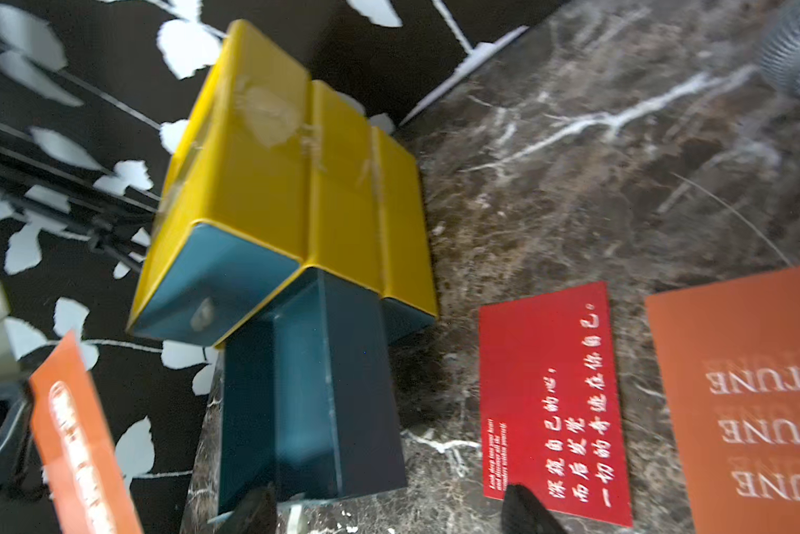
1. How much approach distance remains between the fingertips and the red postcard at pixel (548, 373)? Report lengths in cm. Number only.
14.6
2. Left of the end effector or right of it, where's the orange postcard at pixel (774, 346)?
right
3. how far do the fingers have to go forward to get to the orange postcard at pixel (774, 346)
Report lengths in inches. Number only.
3.5
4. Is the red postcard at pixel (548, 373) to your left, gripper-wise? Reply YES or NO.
NO
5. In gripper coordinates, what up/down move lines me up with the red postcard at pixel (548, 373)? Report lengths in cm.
7.1 down
